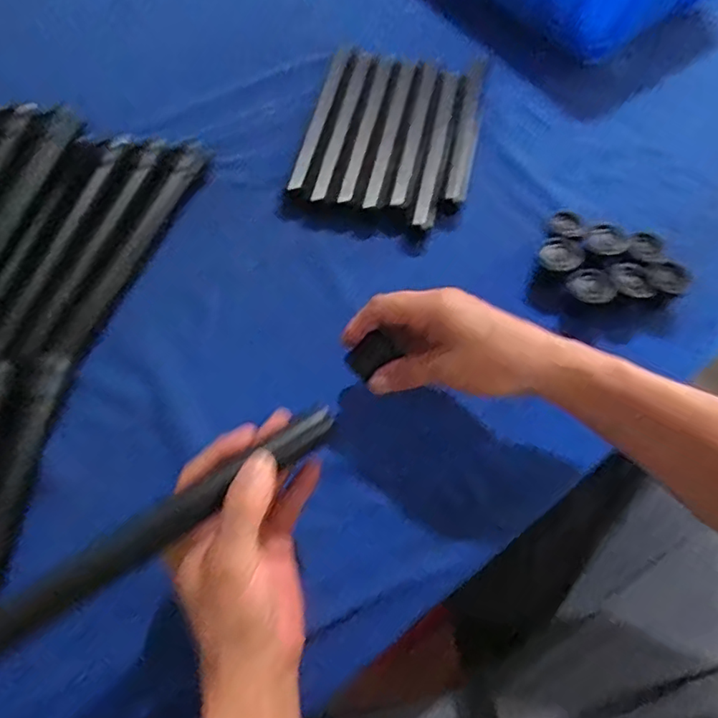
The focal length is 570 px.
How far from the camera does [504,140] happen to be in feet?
1.996

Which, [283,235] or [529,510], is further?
[283,235]

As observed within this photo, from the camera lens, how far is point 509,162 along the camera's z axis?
59.6 cm

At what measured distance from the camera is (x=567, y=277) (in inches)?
19.65

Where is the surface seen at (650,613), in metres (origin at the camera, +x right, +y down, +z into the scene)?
(0.248, 0.217, 0.483)

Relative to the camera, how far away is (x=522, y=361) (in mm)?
372

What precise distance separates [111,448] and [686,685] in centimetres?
49.2

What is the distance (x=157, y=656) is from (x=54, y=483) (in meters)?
0.149

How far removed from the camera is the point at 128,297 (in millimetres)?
509

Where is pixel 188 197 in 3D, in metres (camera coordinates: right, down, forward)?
(-0.167, -0.158, 0.556)

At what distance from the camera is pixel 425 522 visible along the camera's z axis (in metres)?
0.429

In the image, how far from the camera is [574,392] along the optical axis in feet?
1.222

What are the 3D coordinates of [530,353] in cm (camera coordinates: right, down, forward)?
(11.3, -0.4, 37.3)

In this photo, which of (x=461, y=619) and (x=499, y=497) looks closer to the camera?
(x=499, y=497)

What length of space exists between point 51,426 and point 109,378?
5.7cm

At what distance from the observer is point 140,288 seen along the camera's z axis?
51.5cm

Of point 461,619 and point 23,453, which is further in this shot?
point 461,619

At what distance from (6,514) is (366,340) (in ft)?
0.943

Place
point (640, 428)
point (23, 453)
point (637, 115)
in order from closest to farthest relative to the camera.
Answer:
point (640, 428) < point (23, 453) < point (637, 115)

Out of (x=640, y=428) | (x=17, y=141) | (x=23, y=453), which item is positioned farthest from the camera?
(x=17, y=141)

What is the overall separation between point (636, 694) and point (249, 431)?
0.377 metres

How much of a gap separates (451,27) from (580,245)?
1.096 feet

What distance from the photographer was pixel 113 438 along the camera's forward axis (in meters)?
0.446
